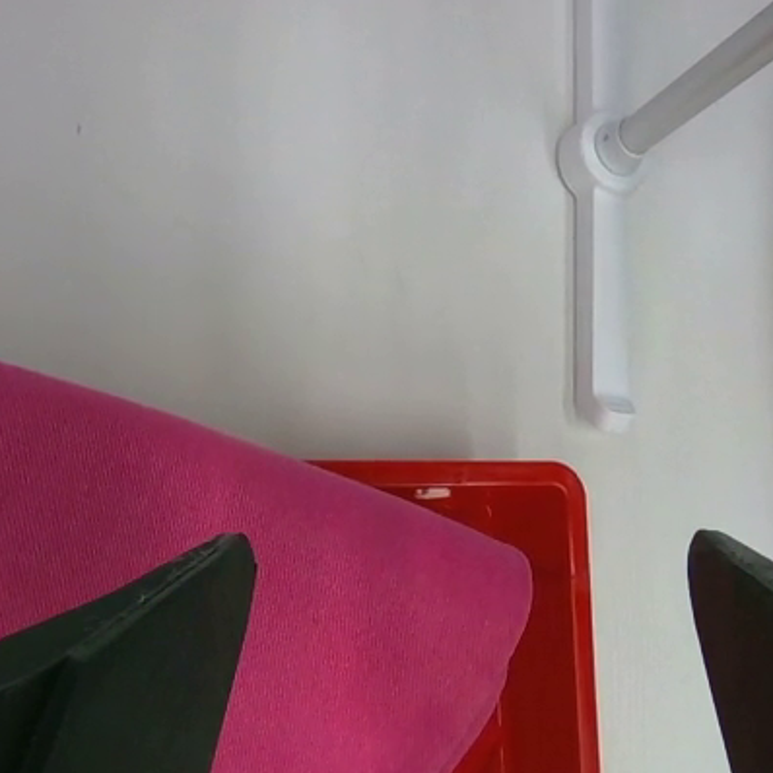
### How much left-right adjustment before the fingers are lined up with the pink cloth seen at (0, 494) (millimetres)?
143 to the left

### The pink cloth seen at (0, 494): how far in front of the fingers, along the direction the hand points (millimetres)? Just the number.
57

